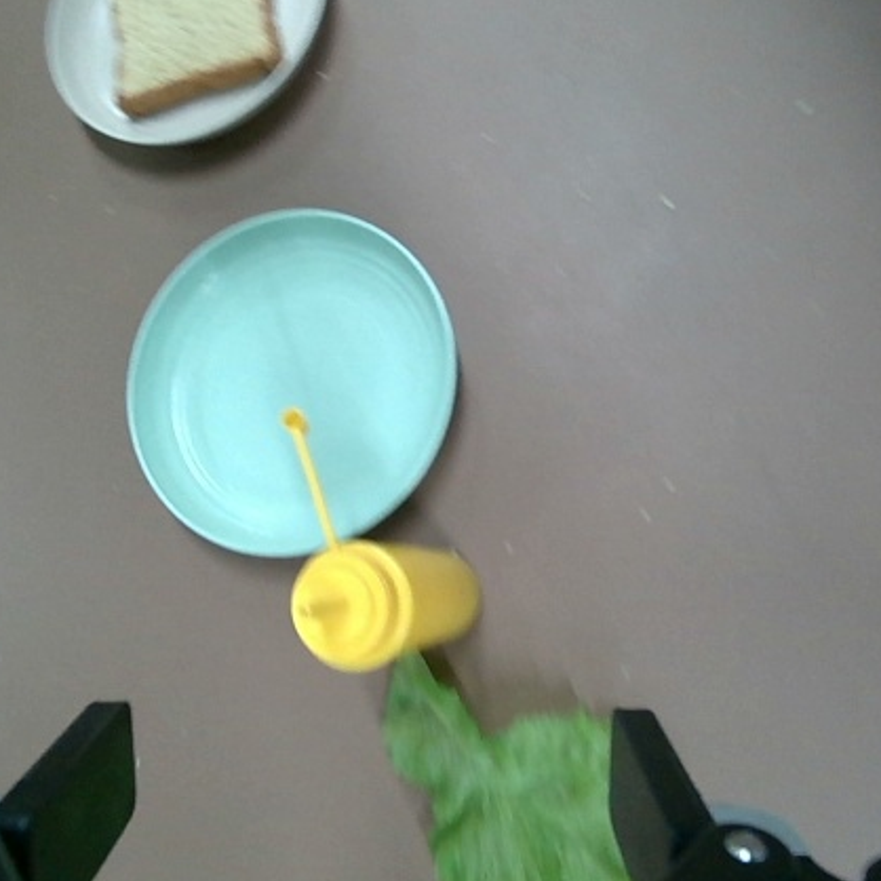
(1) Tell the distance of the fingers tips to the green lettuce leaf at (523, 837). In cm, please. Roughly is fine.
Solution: It measures 27 cm.
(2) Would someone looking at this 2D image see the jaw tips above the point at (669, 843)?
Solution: Yep.
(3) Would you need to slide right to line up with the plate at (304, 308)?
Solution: Nope
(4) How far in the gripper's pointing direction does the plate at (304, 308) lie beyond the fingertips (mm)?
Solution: About 331 mm, forward only.
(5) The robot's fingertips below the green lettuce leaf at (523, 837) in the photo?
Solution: Nope.
